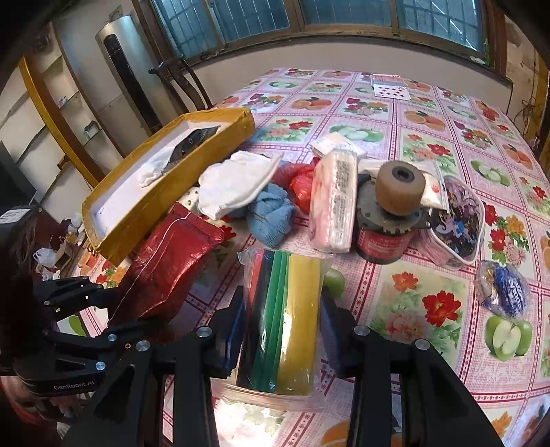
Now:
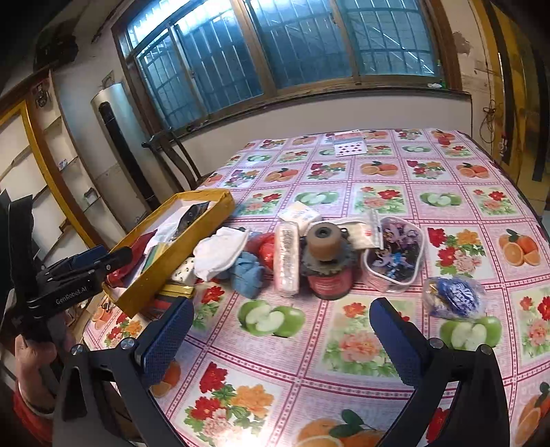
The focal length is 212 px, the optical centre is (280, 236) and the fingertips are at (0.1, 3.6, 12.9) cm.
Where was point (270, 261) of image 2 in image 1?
[305, 200]
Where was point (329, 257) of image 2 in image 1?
[408, 210]
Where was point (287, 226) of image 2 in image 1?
[344, 156]
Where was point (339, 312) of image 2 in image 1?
[388, 282]
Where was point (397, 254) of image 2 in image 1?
[459, 223]
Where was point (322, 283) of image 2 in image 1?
[379, 242]
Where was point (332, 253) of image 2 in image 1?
[412, 205]
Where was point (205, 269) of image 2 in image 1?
[213, 203]
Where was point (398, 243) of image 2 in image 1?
[460, 210]
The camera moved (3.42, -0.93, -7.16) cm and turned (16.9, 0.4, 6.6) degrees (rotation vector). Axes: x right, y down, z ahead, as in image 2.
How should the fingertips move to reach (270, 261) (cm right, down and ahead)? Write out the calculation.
In image 1: (305, 200)
Lens distortion: small
Without the rotation = (305, 200) rotated by (-16.9, -0.4, -6.6) degrees = (303, 260)
Disparity in x = 303 - 270 = 33 px
Pixels from centre = 303 - 280 = 23 px
Depth = (focal length · move right - pixels from centre · move ahead) / disparity = (212 · 3.42 - 23 · (-7.16)) / 33 = (725.04 - (-164.68)) / 33 = 889.72 / 33 = 27.0 cm
Right of the camera = (x - centre x) · depth / focal length = (270 - 280) · 27.0 / 212 = -1.3 cm
Down from the camera = (y - centre y) · depth / focal length = (261 - 236) · 27.0 / 212 = 3.2 cm
Offset = (right, down, depth) - fingertips = (-1.3, 3.2, 27.0) - (0.1, 3.6, 12.9) = (-1.4, -0.4, 14.1) cm
Would closing now pinch that exact spot? no
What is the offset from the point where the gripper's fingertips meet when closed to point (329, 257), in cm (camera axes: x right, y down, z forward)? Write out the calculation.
In image 1: (408, 210)
Lens distortion: too large to triangulate
Depth by eye ≈ 19.1 cm
Right of the camera = (x - centre x) · depth / focal length = (329 - 280) · 19.1 / 212 = 4.4 cm
Down from the camera = (y - centre y) · depth / focal length = (257 - 236) · 19.1 / 212 = 1.9 cm
Offset = (right, down, depth) - fingertips = (4.4, 1.9, 19.1) - (0.1, 3.6, 12.9) = (4.3, -1.7, 6.2) cm
Would closing now pinch that exact spot? no
